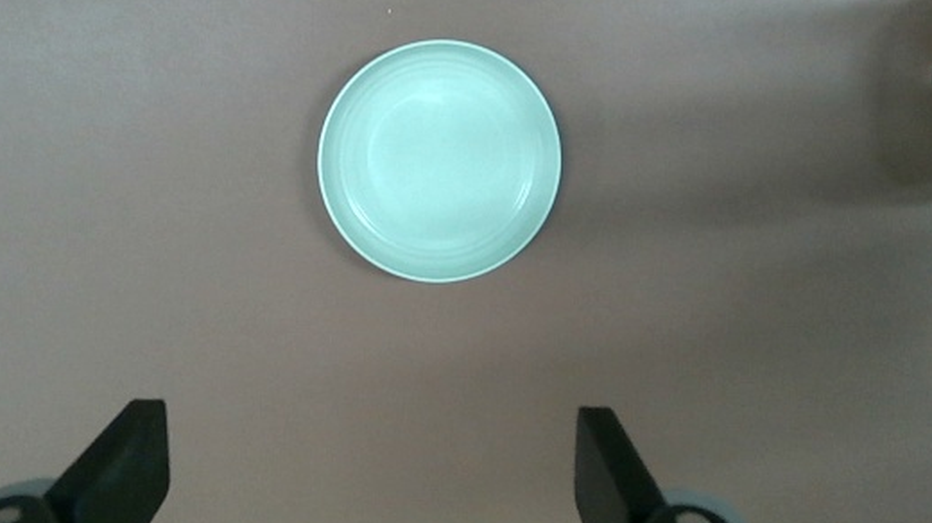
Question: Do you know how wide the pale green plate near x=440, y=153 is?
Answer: about 18.5 centimetres

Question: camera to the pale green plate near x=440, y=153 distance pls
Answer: about 53.9 centimetres

